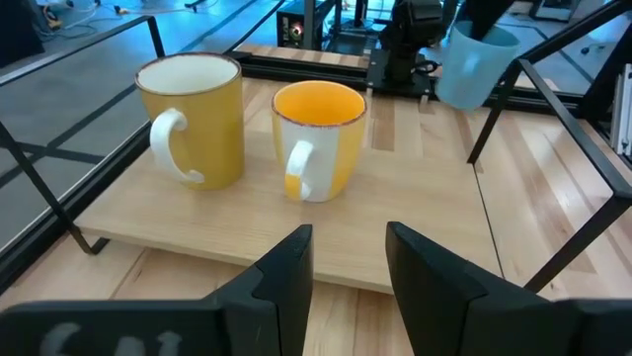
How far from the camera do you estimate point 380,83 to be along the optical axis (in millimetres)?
628

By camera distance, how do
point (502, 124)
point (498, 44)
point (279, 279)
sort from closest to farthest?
point (279, 279), point (498, 44), point (502, 124)

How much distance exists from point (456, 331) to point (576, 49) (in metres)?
4.79

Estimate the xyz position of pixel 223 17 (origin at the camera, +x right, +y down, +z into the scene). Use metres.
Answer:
(-1.063, -1.822, 3.534)

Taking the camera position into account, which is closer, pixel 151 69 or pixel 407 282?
pixel 407 282

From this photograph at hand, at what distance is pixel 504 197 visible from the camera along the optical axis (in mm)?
438

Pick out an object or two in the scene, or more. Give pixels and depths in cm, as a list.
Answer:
- mug [469, 64]: 42.8 cm

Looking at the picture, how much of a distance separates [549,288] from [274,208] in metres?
0.30

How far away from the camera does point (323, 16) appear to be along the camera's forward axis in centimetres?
230.6

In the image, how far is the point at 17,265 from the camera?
0.999ft

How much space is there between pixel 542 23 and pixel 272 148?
5.32 metres

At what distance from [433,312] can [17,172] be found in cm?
214.1

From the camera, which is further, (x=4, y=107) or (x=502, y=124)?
(x=4, y=107)

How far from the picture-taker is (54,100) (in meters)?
2.07

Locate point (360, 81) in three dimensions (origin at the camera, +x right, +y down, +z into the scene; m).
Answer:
(0.083, -0.199, 0.639)

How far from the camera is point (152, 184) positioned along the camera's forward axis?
13.76 inches

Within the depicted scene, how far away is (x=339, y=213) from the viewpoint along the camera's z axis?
336mm

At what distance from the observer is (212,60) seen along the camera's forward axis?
32.0 cm
